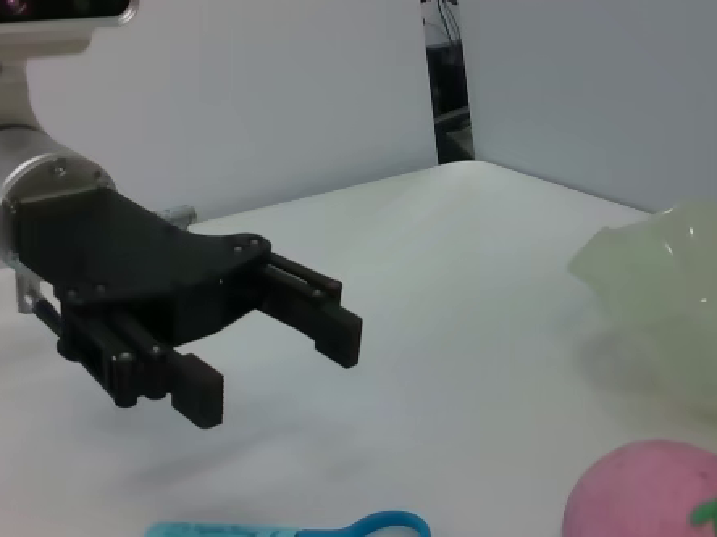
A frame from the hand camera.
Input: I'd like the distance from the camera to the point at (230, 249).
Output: Depth: 39.5cm.
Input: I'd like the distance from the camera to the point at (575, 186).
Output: Depth: 81.1cm.
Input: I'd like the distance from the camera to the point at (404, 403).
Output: Depth: 50.0cm.
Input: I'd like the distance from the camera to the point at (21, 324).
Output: Depth: 68.8cm.
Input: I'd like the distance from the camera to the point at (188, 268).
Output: Depth: 37.8cm.
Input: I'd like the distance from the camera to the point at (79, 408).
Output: Depth: 54.8cm.
